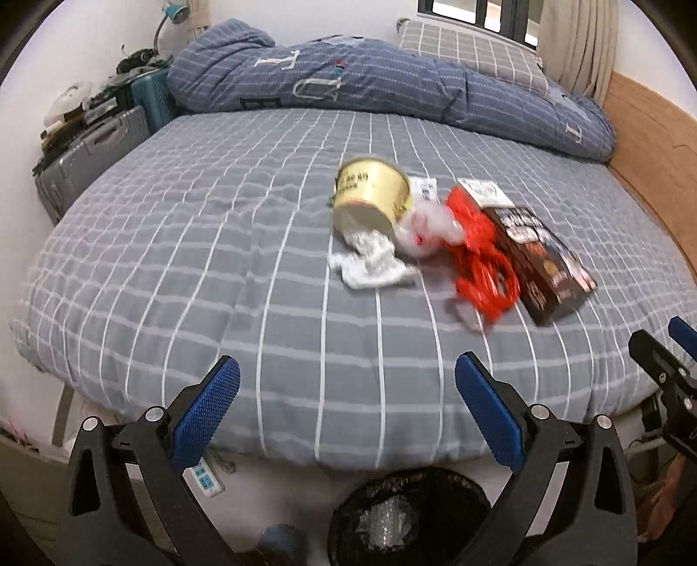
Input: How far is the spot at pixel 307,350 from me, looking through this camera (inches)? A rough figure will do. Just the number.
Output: 8
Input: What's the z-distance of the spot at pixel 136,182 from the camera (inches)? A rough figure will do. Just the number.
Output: 16
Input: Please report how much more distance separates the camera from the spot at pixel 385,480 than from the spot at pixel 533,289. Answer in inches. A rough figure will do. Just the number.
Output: 5
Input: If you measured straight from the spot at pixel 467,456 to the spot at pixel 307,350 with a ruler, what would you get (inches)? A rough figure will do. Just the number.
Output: 7
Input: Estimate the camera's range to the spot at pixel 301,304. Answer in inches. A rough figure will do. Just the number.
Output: 9
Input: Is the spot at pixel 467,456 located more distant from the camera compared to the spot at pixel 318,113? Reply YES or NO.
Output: NO
